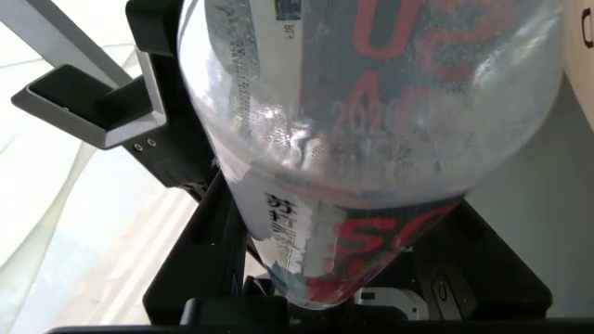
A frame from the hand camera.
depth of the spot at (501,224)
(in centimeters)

Approximately 129.9 centimeters.

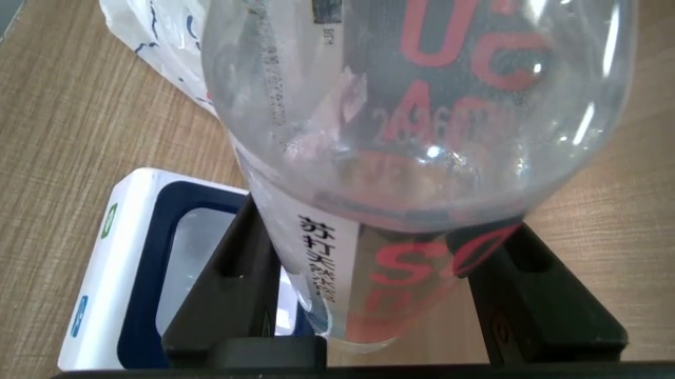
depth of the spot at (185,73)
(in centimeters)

Approximately 21.2 centimeters.

